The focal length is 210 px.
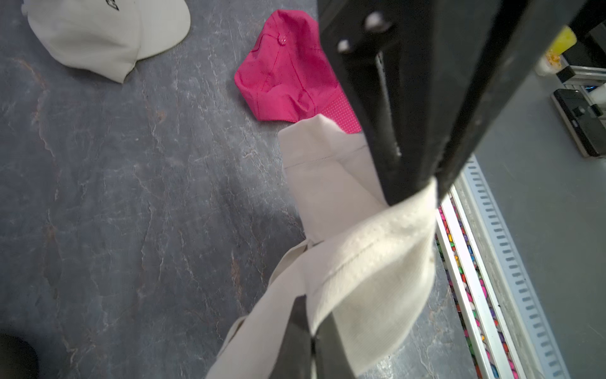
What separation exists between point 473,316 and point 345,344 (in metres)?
0.322

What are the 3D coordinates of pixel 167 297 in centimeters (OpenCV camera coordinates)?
(-15.6, 11.7, 24.1)

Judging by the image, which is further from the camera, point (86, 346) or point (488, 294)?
point (488, 294)

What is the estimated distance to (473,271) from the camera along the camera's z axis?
0.324 m

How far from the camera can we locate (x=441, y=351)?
0.900 feet

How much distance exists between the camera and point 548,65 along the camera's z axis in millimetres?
524

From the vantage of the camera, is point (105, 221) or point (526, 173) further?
point (526, 173)

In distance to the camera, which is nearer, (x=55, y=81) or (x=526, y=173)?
(x=55, y=81)

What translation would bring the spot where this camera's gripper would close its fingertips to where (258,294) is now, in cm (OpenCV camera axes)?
(-5.7, 7.2, 16.4)

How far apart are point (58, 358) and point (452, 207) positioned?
20.71 inches

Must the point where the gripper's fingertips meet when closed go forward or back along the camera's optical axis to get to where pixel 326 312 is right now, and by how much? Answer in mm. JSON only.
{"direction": "back", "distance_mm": 22}

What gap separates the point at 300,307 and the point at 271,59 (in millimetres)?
351

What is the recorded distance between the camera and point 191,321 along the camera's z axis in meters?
0.237

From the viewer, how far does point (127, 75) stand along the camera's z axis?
0.327 metres

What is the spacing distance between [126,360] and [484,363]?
430 millimetres

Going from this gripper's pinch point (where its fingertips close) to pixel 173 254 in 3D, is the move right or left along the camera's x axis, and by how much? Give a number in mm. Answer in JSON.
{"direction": "left", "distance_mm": 159}

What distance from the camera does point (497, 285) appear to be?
0.322 m

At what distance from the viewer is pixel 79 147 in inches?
10.96

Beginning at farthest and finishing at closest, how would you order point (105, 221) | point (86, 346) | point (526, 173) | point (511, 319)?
point (526, 173) > point (511, 319) > point (105, 221) > point (86, 346)

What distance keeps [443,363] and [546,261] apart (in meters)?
0.256

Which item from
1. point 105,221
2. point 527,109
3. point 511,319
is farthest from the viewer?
point 527,109

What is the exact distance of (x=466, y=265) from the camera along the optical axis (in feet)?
1.068

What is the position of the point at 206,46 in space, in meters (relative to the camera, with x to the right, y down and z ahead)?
(-0.175, -0.232, 0.376)

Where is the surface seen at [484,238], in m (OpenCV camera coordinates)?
(0.291, 0.079, 0.346)

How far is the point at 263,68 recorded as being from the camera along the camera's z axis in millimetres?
338

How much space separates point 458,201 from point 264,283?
34.0 cm

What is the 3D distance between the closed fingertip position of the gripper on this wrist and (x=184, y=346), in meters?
0.217
